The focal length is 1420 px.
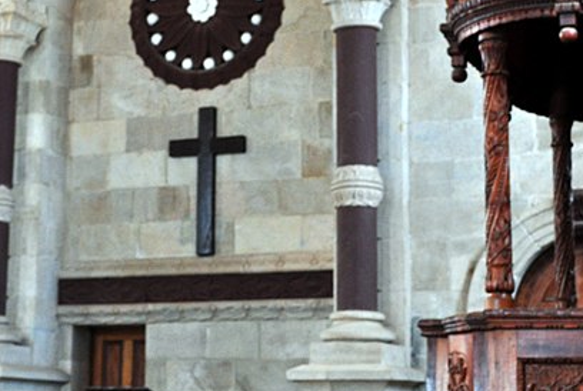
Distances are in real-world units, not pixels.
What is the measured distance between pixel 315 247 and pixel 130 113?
199 centimetres

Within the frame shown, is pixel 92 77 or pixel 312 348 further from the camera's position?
pixel 92 77

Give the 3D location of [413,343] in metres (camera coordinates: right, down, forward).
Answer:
(0.83, 1.01, 9.77)

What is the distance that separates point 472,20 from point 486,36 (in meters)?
0.09

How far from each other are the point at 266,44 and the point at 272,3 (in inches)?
12.8

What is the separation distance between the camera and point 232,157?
10.9 metres

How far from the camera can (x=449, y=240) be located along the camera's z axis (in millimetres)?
9862

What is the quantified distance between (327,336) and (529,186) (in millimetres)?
1736

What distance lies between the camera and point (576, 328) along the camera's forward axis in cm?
476

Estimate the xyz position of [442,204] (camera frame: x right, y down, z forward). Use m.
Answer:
(1.05, 0.06, 9.91)

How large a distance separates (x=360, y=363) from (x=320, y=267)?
4.03 ft

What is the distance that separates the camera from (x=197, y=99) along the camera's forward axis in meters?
11.1

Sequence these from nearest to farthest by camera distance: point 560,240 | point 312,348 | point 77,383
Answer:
point 560,240 < point 312,348 < point 77,383

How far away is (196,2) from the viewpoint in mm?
11131

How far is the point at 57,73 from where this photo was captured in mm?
11446

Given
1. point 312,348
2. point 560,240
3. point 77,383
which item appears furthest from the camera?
point 77,383

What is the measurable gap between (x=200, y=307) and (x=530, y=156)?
9.01 ft

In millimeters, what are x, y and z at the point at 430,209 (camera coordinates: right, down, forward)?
(973, 94, 9943)

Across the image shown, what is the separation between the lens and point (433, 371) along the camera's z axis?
17.9ft

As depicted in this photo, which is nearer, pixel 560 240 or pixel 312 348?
pixel 560 240

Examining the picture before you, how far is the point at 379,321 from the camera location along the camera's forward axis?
9.58 metres

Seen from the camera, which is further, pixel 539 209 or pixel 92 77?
pixel 92 77

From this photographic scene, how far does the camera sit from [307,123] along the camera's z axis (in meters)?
10.7
